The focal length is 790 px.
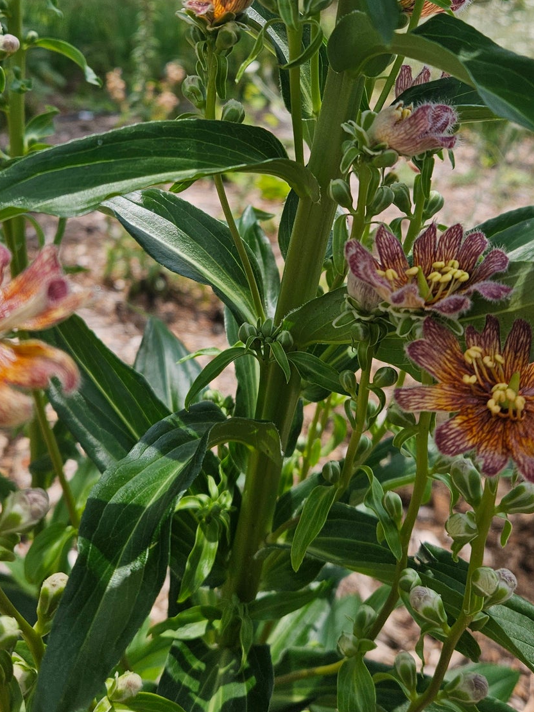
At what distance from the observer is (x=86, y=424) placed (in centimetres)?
135

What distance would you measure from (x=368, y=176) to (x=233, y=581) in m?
0.68

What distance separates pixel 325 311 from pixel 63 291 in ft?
1.33

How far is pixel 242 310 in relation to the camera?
3.66 feet

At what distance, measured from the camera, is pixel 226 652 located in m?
1.31

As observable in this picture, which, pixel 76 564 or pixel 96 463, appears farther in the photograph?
pixel 96 463

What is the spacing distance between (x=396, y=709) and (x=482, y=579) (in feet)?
1.82

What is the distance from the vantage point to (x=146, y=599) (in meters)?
0.87

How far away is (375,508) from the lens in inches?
38.9

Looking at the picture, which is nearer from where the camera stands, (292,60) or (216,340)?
(292,60)

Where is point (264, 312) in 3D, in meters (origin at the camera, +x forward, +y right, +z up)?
(1.15, 0.00, 0.07)

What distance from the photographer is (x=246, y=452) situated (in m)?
1.32

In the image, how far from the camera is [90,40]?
25.9ft

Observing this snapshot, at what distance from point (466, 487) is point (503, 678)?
3.08 feet

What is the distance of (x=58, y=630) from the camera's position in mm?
802

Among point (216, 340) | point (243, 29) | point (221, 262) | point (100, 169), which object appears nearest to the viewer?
point (100, 169)

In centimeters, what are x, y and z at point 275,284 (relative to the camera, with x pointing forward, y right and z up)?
(134, 1, 13)

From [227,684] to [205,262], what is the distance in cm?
63

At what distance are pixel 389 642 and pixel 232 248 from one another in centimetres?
146

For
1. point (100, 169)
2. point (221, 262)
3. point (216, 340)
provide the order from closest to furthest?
1. point (100, 169)
2. point (221, 262)
3. point (216, 340)

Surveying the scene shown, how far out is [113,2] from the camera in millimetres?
8862

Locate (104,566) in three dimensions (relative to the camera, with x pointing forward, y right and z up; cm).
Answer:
(84, -17, -21)

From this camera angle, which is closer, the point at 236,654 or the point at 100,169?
the point at 100,169
